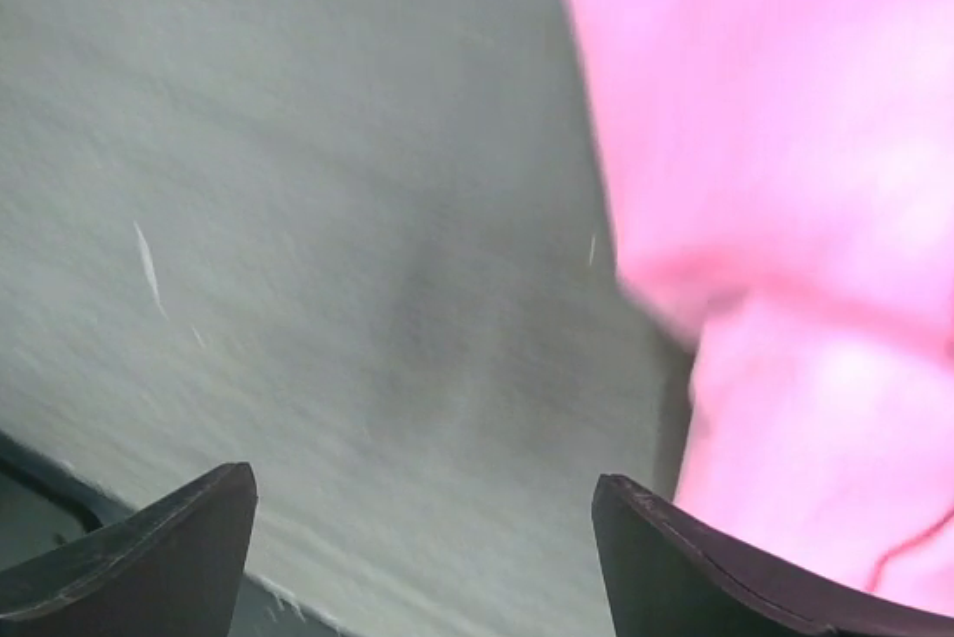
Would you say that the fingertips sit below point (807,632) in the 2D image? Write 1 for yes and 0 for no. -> 0
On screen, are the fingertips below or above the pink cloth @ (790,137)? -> below
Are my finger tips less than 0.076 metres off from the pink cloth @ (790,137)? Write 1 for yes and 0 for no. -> 0
